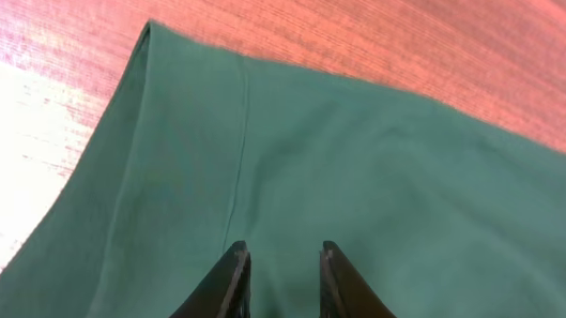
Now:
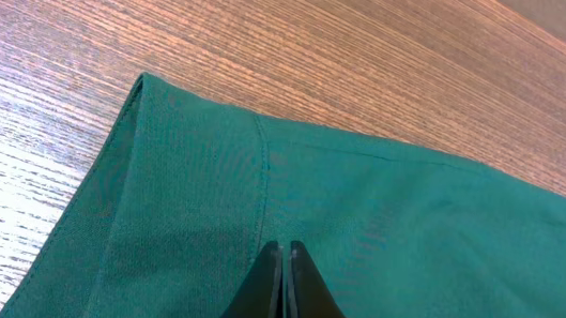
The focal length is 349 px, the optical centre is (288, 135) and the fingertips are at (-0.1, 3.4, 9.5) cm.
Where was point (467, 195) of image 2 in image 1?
[415, 125]
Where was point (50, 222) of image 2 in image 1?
[85, 137]
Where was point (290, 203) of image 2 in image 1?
[265, 133]
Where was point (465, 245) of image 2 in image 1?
[412, 164]
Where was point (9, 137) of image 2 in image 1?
[48, 74]
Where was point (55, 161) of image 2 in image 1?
[84, 92]
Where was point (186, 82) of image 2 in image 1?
[183, 30]
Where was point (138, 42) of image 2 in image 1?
out of view
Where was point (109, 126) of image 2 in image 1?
[123, 67]
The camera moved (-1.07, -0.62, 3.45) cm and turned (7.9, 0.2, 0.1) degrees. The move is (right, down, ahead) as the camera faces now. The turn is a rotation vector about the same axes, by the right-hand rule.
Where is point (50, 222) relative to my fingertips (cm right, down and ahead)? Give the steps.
In image 1: (85, 137)
Lens distortion: small
With the camera's turn undone = (85, 137) rotated by (-7.9, -0.2, -0.1) degrees = (81, 186)
Shift in y = 186 - 222 = -36 px
Pixels from centre = 186 - 135 = 51 px
Depth = (focal length * move down - pixels from centre * move ahead) / shift = (349 * (-0.62) - 51 * 3.45) / (-36) = (-216.38 - 175.95) / (-36) = -392.33 / (-36) = 10.9 cm
Right of the camera = (x - centre x) * depth / focal length = (50 - 288) * 10.9 / 349 = -7.4 cm
Down from the camera = (y - centre y) * depth / focal length = (222 - 135) * 10.9 / 349 = 2.7 cm
From the fingertips = (right, down, depth) - fingertips = (-7.4, 2.7, 10.9) - (-0.1, 3.4, 9.5) = (-7.3, -0.7, 1.4) cm
Is that point where the fingertips would close? no
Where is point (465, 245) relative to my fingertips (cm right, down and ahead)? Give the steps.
In image 1: (412, 164)
Lens distortion: small
With the camera's turn undone = (412, 164) rotated by (-7.9, -0.2, -0.1) degrees = (413, 213)
Shift in x = 413 - 465 = -52 px
Pixels from centre = 413 - 288 = 125 px
Depth = (focal length * move right - pixels from centre * move ahead) / shift = (349 * (-1.07) - 125 * 3.45) / (-52) = (-373.43 - 431.25) / (-52) = -804.68 / (-52) = 15.5 cm
Right of the camera = (x - centre x) * depth / focal length = (465 - 288) * 15.5 / 349 = 7.9 cm
Down from the camera = (y - centre y) * depth / focal length = (245 - 135) * 15.5 / 349 = 4.9 cm
From the fingertips = (right, down, depth) - fingertips = (7.9, 4.9, 15.5) - (-0.1, 3.4, 9.5) = (8.0, 1.5, 6.0) cm
Is that point where the fingertips would close? no
